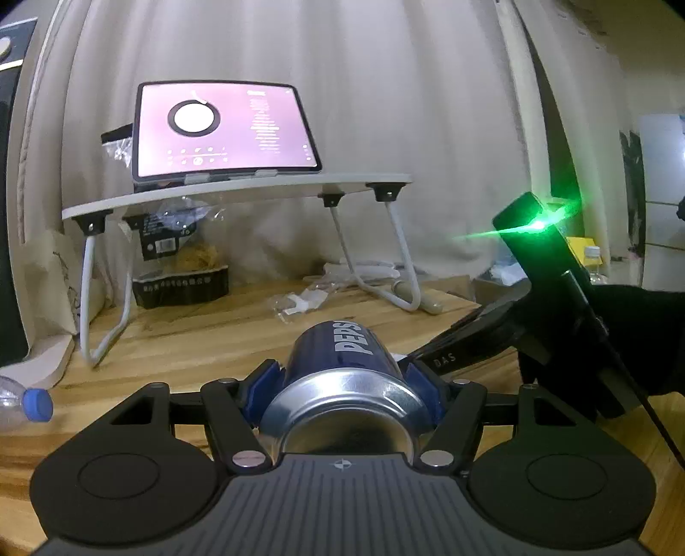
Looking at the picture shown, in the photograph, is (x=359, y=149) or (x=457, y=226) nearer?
(x=359, y=149)

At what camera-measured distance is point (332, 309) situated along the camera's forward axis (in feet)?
1.772

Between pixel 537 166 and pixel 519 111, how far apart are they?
239 mm

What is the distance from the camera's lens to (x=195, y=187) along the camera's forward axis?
31.0 centimetres

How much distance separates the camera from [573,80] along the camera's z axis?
91.4 cm

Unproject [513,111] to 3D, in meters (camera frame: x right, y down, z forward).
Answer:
(0.599, -0.622, 0.880)

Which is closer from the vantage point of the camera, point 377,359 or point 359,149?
point 377,359

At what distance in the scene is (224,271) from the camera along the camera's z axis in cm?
67.7

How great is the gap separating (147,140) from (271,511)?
0.395 m

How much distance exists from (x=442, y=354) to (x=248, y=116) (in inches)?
14.91

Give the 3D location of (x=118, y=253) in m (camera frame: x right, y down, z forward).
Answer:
(-0.527, -0.083, 0.617)

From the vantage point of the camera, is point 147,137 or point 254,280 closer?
point 147,137

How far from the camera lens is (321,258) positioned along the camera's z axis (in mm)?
774

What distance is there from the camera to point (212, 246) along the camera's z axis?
2.212 ft

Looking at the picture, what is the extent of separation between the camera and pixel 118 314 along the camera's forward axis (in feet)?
1.857

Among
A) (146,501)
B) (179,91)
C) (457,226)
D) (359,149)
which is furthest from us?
(457,226)

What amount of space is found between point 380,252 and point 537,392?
75.3cm

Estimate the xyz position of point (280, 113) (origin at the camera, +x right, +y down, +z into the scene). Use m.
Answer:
(-0.088, -0.249, 0.401)

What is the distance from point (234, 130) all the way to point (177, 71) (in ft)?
1.451

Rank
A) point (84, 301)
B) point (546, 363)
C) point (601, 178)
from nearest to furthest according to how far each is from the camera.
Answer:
point (546, 363) → point (84, 301) → point (601, 178)

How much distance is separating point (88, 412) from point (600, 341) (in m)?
0.434

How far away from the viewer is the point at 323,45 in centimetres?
64.5

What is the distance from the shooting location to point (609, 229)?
40.63 inches
